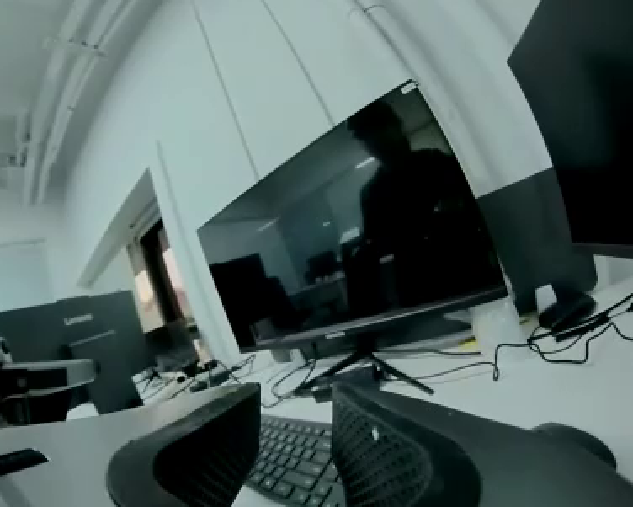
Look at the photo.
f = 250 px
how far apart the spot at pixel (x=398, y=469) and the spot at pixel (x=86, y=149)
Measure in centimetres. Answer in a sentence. The distance from the spot at pixel (x=398, y=469) to the spot at pixel (x=86, y=149) is 273 cm.
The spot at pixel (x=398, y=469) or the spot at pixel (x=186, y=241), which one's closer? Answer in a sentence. Depth-wise, of the spot at pixel (x=186, y=241) and the spot at pixel (x=398, y=469), the nearer is the spot at pixel (x=398, y=469).
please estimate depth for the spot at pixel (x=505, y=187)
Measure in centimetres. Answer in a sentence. The spot at pixel (x=505, y=187) has a depth from the camera of 40 cm.
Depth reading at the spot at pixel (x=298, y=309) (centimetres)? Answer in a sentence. The z-distance from the camera to the spot at pixel (x=298, y=309) is 52 cm.
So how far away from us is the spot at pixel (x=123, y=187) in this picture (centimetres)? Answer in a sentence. The z-distance from the camera to the spot at pixel (x=123, y=187) is 130 cm.
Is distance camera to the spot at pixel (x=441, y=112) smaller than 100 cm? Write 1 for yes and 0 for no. 1
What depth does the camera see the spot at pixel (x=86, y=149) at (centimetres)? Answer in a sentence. The spot at pixel (x=86, y=149) lies at roughly 162 cm from the camera.
